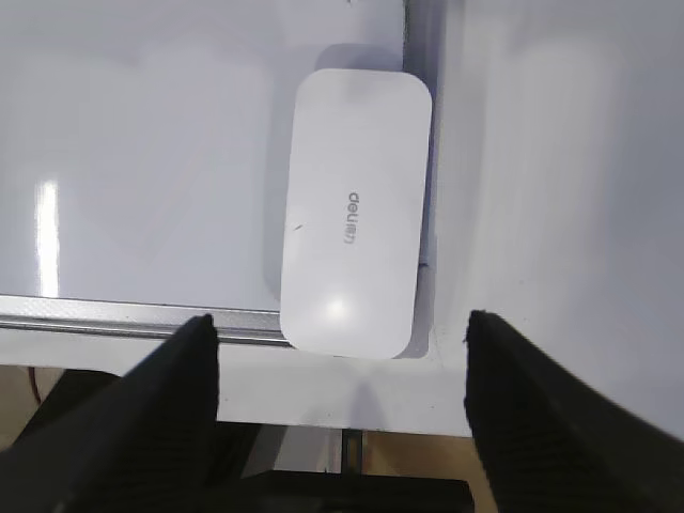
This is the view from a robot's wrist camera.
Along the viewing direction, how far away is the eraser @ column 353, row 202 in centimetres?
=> about 23.2 centimetres
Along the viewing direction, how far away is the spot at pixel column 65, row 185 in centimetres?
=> about 27.8 centimetres
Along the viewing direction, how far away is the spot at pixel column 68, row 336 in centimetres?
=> about 28.2 centimetres
